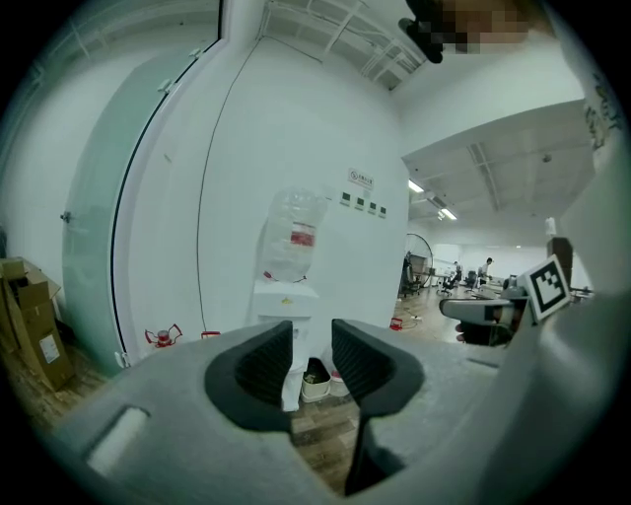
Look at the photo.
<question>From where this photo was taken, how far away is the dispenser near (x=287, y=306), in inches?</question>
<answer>Approx. 24.8 in.</answer>
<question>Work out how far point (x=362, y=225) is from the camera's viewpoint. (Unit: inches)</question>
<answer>Approx. 45.6 in.</answer>
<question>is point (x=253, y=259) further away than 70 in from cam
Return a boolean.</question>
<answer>False</answer>
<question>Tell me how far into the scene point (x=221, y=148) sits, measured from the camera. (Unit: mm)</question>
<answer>Approx. 725 mm.</answer>
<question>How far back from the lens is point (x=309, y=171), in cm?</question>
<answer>Approx. 96.2 cm.</answer>
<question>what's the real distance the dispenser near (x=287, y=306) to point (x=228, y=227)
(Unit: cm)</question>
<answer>Approx. 54.8 cm.</answer>
